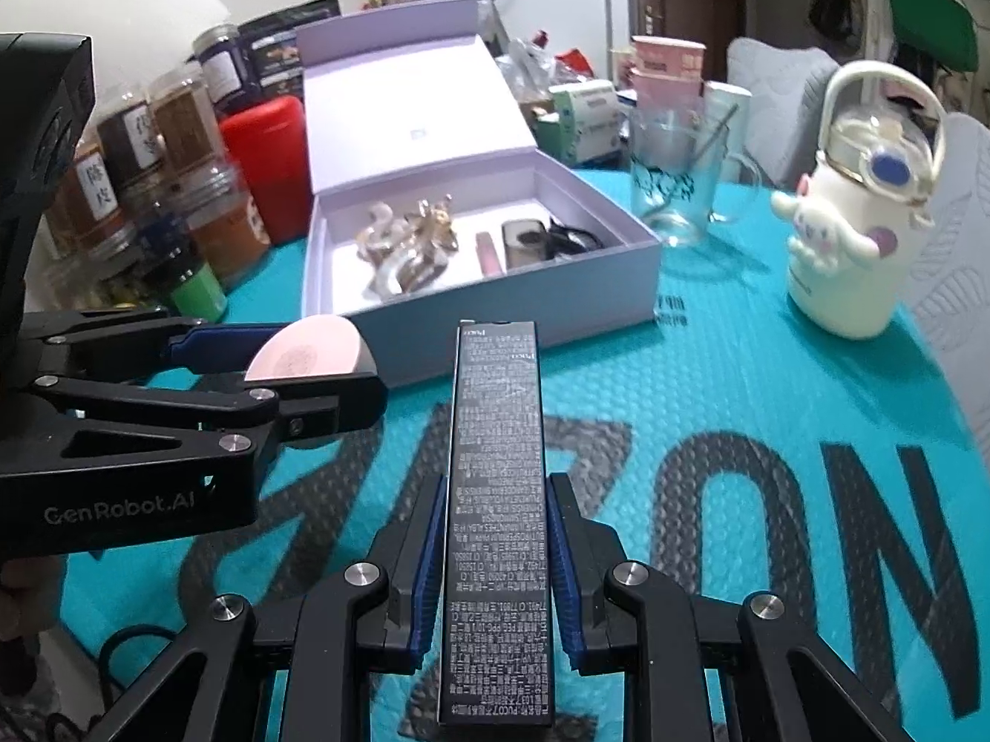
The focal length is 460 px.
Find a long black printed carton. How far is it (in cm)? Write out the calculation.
Position in the image: (499, 490)
Edges: (447, 524), (547, 524)
Span in the image = 547 - 447 = 100 px
True span: about 2.4 cm
Distance from the camera = focal length * true span / span in the image = 460 * 2.4 / 100 = 11.0 cm
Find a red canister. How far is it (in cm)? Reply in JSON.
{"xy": [265, 163], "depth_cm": 38.9}
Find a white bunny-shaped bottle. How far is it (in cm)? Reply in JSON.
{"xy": [851, 237], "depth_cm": 20.5}
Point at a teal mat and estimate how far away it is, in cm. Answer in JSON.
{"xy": [766, 393], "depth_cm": 24.1}
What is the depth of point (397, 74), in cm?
43.7
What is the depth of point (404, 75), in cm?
43.7
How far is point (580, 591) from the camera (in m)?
0.07
